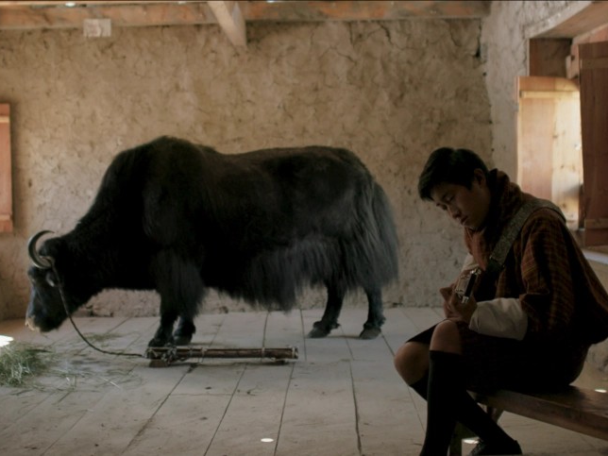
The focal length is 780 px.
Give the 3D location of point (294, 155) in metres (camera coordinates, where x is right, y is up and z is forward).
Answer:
(-0.08, 0.57, 6.16)

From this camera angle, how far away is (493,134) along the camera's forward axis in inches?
286

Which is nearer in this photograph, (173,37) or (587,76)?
(587,76)

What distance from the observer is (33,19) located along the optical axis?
23.3 feet

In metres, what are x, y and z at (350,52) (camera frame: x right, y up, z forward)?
(0.43, 1.63, 7.28)

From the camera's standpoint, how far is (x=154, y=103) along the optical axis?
7279 millimetres

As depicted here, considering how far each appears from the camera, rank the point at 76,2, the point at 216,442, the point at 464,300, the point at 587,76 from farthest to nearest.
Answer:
the point at 76,2
the point at 587,76
the point at 216,442
the point at 464,300

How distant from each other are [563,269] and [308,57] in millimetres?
5213

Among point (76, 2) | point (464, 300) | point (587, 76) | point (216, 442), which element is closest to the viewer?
point (464, 300)

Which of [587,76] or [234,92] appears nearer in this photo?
[587,76]

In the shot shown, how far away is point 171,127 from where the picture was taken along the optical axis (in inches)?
287

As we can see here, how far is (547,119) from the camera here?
5904 mm

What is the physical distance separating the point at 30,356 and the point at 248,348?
1430 mm

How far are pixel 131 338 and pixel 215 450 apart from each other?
120 inches

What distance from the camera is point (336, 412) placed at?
390cm

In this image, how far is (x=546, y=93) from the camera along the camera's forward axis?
5790mm

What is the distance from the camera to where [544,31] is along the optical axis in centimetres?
577

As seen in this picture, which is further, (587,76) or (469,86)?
(469,86)

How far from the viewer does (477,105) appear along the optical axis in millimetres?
7331

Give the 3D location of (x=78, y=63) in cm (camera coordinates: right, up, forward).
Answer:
(-210, 153, 727)

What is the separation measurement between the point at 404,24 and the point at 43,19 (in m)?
3.31

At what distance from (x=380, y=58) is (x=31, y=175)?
3420mm

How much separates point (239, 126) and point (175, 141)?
1618mm
